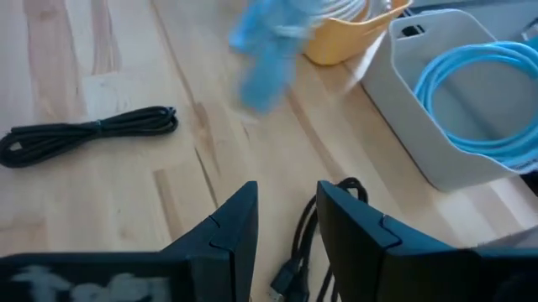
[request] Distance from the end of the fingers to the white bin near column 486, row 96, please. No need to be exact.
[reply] approx. 14 inches
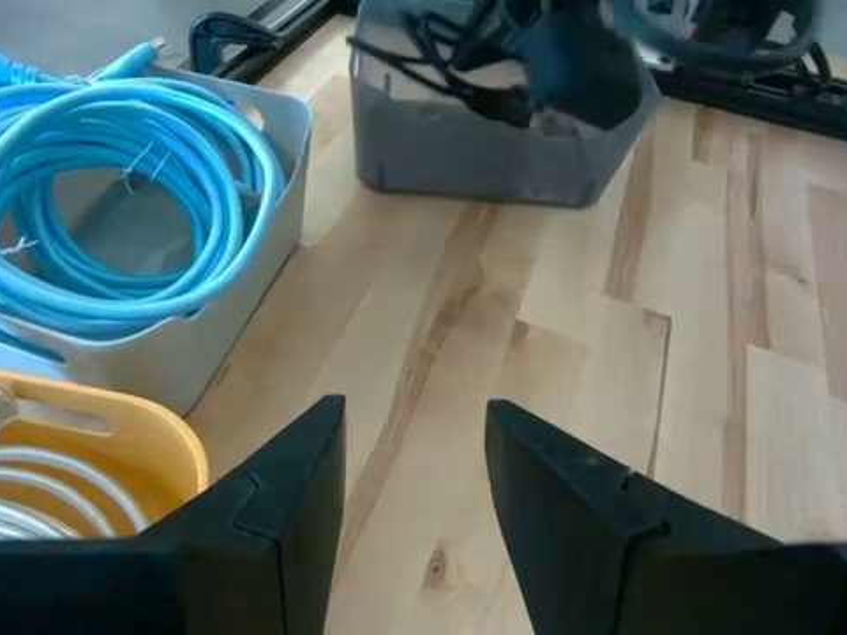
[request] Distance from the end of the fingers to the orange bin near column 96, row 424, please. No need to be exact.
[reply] approx. 6 inches
